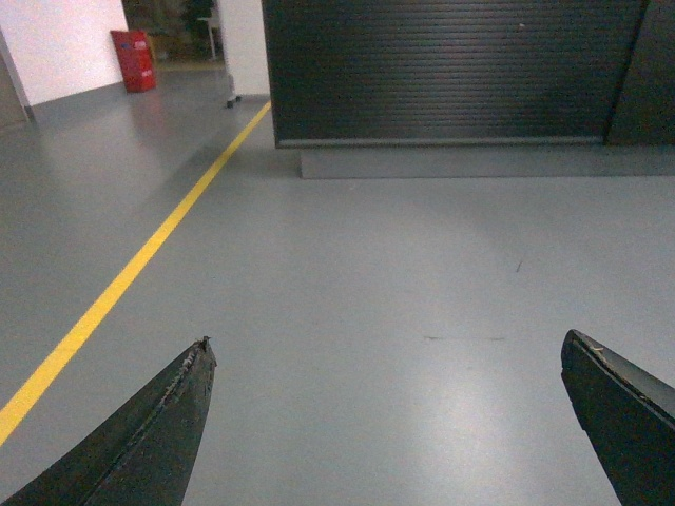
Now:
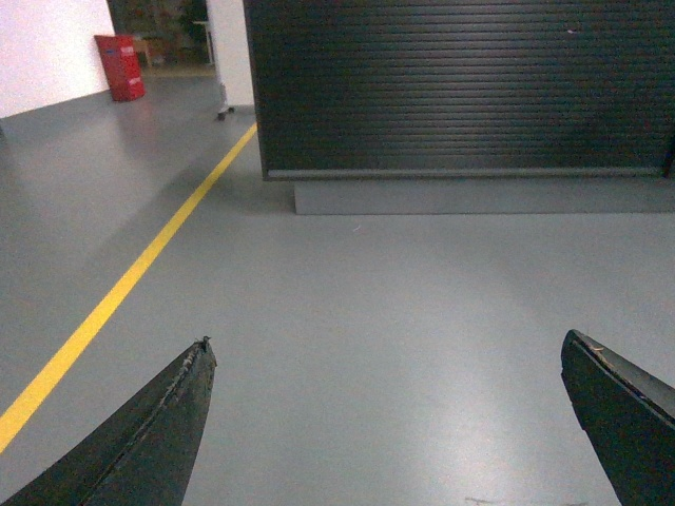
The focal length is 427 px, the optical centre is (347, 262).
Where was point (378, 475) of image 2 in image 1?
[369, 376]
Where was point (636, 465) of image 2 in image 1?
on the gripper
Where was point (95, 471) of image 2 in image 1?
on the gripper
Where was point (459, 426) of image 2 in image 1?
[435, 343]
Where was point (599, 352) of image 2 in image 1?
on the gripper
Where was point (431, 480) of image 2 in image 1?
[411, 378]
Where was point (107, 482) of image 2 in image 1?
on the gripper
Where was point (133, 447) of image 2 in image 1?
on the gripper
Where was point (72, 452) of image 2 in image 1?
on the gripper
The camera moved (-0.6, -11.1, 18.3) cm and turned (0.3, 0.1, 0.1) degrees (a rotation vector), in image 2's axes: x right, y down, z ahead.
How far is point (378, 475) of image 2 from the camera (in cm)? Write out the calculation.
In image 1: (369, 376)
Lens distortion: small
Without the rotation = (369, 376) rotated by (-0.3, -0.1, -0.1) degrees = (368, 378)
Disparity in y = 378 - 475 = -97 px
Pixels from centre = 378 - 262 = 116 px
Depth = (focal length · move down - pixels from centre · move ahead) / disparity = (427 · (-11.1) - 116 · 18.3) / (-97) = (-4739.7 - 2122.8) / (-97) = -6862.5 / (-97) = 70.7 cm
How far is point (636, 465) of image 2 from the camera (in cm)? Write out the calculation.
In image 1: it moves with the camera, so can't triangulate
Estimated depth ≈ 7.7 cm
